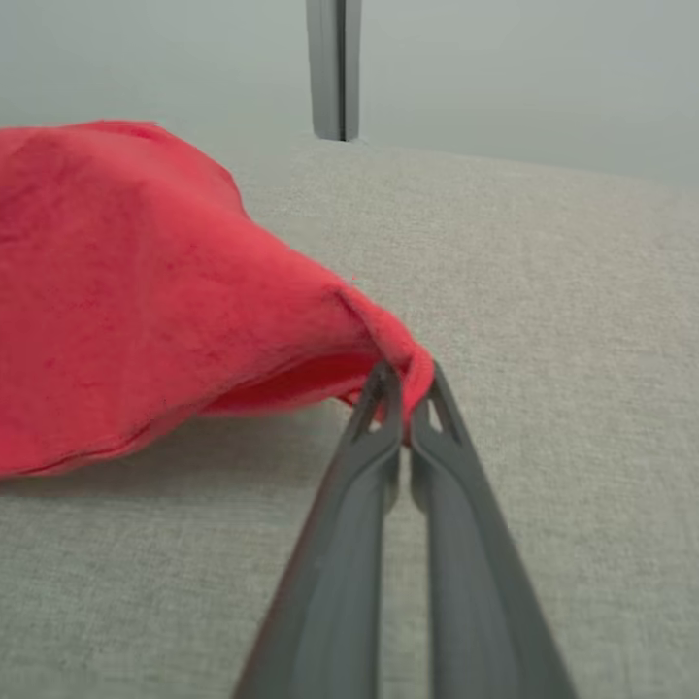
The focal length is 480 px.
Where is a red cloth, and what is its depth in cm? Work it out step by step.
Pixel: (53, 302)
Edges: (39, 128), (114, 455)
Size in pixels = sqrt((114 - 39)^2 + (455 - 128)^2) = 335 px
Physical size: about 9.0 cm
Distance = focal length * physical size / size in pixels = 480 * 9.0 / 335 = 12.9 cm
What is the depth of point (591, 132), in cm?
60.8
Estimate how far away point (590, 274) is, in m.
0.259
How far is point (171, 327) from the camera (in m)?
0.119
